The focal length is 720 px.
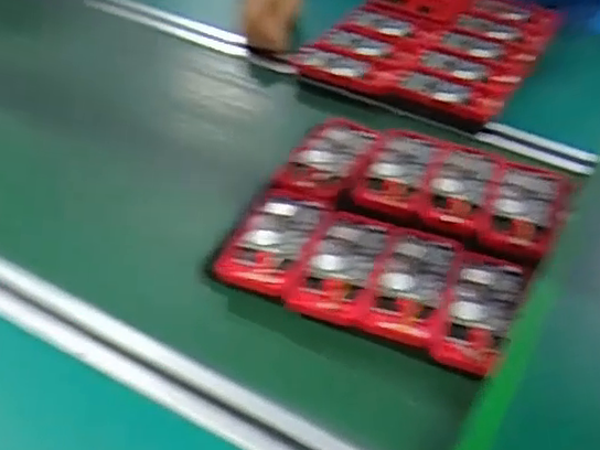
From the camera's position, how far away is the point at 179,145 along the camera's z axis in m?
1.146

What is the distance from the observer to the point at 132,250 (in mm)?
1207

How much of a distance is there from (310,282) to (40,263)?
29.98 inches

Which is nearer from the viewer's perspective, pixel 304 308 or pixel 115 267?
pixel 304 308

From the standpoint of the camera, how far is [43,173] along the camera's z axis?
1211 mm

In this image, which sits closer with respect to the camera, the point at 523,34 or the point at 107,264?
the point at 523,34

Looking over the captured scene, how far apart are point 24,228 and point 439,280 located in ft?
2.797

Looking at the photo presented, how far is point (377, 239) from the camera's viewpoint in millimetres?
656

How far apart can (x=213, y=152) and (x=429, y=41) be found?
372 millimetres

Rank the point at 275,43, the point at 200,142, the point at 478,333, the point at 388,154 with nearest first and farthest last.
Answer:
1. the point at 478,333
2. the point at 388,154
3. the point at 275,43
4. the point at 200,142

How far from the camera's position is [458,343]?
57.3 cm

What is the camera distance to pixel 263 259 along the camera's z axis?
2.122 ft

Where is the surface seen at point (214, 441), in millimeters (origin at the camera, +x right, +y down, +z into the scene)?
(-66, 168, 558)

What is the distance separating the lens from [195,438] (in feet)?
1.845

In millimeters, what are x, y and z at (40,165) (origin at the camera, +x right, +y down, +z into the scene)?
(-432, -98, 1212)

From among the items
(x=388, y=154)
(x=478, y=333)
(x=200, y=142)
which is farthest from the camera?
(x=200, y=142)

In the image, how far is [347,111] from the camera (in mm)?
925

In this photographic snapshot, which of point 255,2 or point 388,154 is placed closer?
point 388,154

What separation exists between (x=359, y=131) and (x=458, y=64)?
211mm

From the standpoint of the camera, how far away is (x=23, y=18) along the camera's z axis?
3.994ft

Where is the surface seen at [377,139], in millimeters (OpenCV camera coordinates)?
(85, -94, 783)

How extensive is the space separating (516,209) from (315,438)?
1.021ft

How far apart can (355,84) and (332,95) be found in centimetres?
4.7
